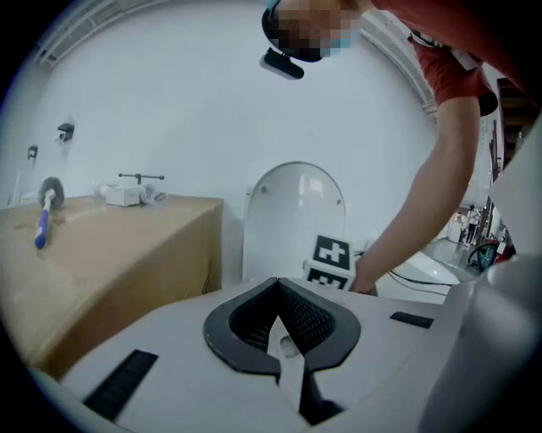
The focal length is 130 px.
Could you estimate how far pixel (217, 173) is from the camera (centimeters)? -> roughly 48.0 centimeters
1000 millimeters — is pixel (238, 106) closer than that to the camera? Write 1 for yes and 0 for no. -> 1
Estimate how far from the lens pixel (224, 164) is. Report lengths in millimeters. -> roughly 481 millimeters
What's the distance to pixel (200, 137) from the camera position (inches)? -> roughly 17.1 inches
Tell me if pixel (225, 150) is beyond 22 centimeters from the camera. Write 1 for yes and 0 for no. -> 1
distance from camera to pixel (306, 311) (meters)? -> roughly 0.069 meters
